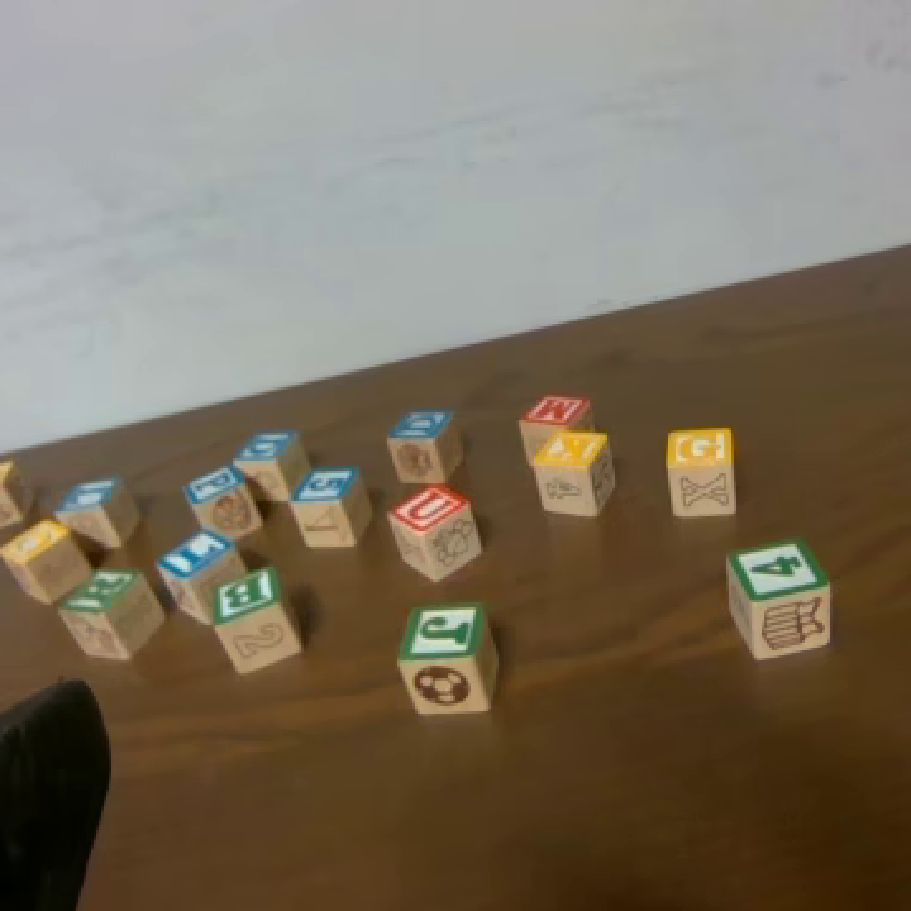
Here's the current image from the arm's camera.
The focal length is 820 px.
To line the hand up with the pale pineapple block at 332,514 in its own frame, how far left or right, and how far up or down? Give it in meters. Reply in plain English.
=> Move the gripper 0.092m to the left and 0.134m down.
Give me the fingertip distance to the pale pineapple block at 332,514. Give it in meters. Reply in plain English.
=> roughly 0.340m
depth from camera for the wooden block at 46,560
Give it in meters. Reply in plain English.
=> Its depth is about 0.436m.
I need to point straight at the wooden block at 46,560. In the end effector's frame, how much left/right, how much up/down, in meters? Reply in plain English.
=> The sideways and vertical offset from the gripper's axis to the wooden block at 46,560 is 0.248m to the left and 0.163m down.
